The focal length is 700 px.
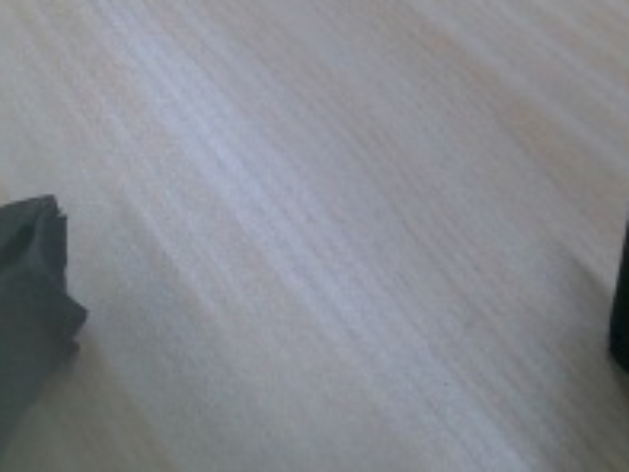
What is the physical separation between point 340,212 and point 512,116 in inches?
1.46

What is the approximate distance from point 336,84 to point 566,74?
0.141 ft

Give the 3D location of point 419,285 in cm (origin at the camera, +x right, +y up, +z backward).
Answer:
(1.6, -0.8, -11.1)

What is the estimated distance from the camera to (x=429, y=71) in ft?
0.42

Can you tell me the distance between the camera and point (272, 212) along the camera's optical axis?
11.5 cm

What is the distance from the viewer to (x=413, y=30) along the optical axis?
5.24 inches

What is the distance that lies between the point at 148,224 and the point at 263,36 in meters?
0.04

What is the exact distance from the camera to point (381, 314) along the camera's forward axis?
0.356 ft

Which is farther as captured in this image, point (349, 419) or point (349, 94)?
point (349, 94)

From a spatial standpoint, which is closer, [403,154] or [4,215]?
[4,215]

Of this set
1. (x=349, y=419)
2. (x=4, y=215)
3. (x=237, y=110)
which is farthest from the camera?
(x=237, y=110)

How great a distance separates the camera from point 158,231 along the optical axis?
0.369 feet

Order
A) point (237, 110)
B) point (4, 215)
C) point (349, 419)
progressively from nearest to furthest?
point (4, 215) → point (349, 419) → point (237, 110)

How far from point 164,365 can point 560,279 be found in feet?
0.21

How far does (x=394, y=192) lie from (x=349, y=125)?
0.050 ft

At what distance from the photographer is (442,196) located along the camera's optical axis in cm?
11.8

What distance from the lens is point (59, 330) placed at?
98 millimetres

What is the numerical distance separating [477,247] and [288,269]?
3.1 centimetres

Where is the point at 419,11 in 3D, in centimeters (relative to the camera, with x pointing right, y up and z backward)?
(2.1, 4.4, -13.5)

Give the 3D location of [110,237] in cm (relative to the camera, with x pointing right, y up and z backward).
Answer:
(-3.3, 0.0, -11.1)

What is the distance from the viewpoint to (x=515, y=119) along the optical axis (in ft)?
0.41

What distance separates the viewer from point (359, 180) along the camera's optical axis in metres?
0.12
